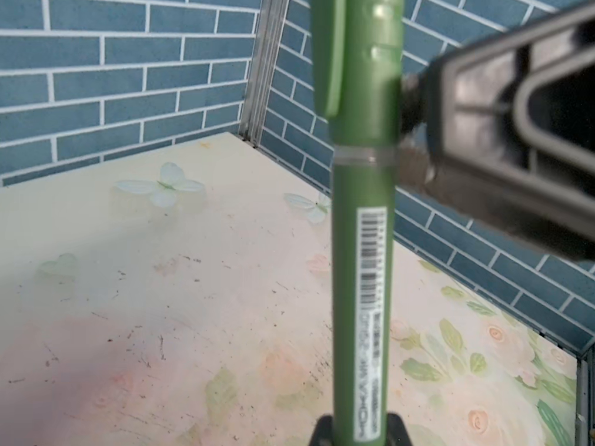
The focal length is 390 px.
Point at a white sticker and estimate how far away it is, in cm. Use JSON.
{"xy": [369, 215], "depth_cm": 6.9}
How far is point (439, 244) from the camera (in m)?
0.715
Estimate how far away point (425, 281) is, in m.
0.607
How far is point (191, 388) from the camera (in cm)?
36.5
